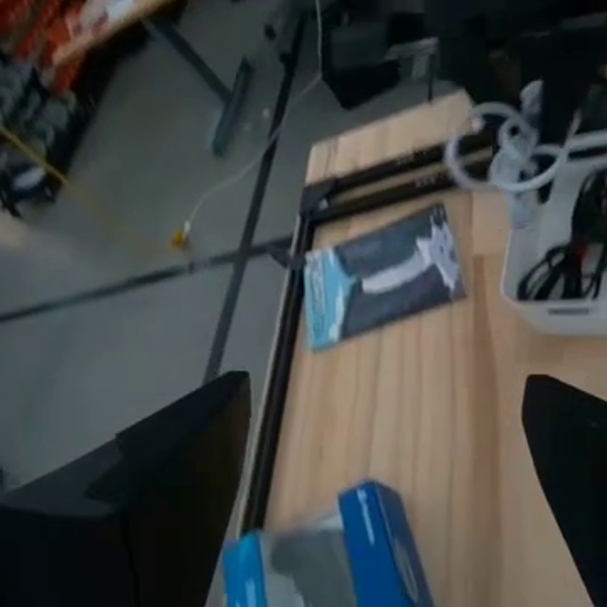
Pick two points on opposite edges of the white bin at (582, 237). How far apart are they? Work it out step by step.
Physical size ≈ 21.0 cm
Opposite edges: (582, 135), (582, 334)
Apparent size = 334 − 135 = 199 px
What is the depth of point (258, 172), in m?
2.624
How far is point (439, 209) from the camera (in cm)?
72.2
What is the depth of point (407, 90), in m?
2.377
